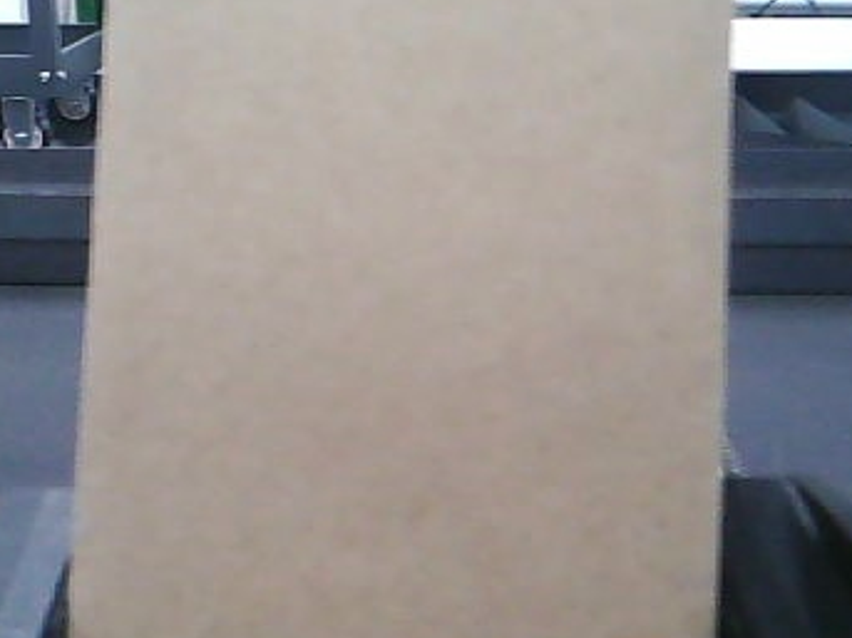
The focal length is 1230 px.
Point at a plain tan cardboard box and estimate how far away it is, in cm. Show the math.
Location: (403, 435)
Endpoints: (96, 254), (721, 280)
Size in pixels = √((721 - 96)² + (280 - 254)²) = 626 px
True size ≈ 4.8 cm
Depth = focal length · true size / size in pixels = 1230 · 4.8 / 626 = 9.4 cm
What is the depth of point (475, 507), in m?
0.094
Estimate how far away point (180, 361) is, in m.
0.095
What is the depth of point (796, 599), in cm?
9.1
